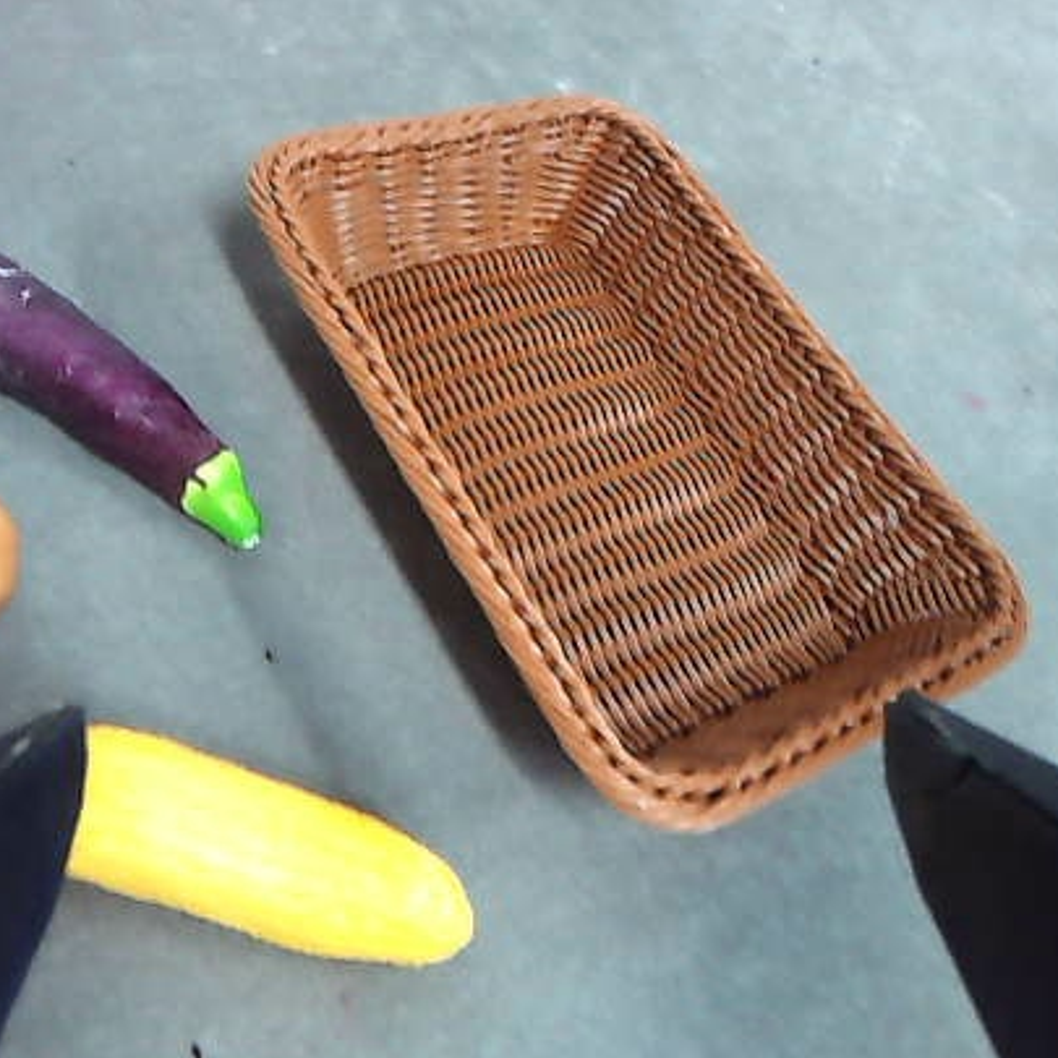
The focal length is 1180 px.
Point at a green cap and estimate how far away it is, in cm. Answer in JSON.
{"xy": [218, 497], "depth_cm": 40.8}
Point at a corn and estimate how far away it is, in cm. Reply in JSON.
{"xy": [184, 829], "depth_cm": 32.1}
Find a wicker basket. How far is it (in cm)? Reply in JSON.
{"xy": [717, 560], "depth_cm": 46.7}
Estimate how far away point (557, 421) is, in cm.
48.9
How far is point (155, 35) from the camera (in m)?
0.567
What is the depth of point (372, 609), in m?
0.424
